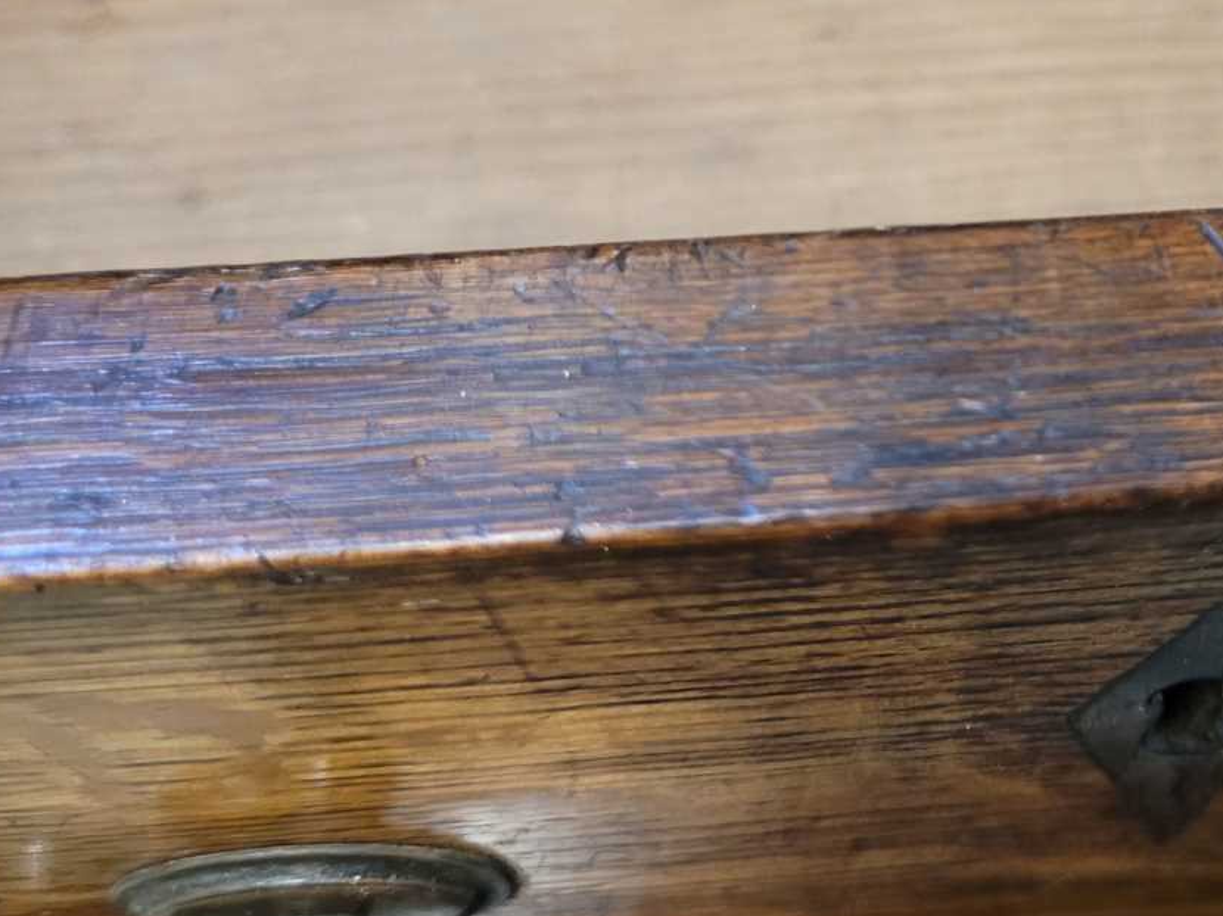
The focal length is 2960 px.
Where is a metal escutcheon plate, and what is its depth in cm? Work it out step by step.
Position in the image: (311, 888)
Endpoints: (112, 897), (514, 879)
Apparent span = sqrt((514 - 112)^2 + (897 - 879)^2) = 402 px
Actual span ≈ 3.5 cm
Distance = focal length * actual span / apparent span = 2960 * 3.5 / 402 = 25.8 cm
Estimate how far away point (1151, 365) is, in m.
0.222
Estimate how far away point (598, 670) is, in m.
0.231
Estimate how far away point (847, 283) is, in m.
0.225
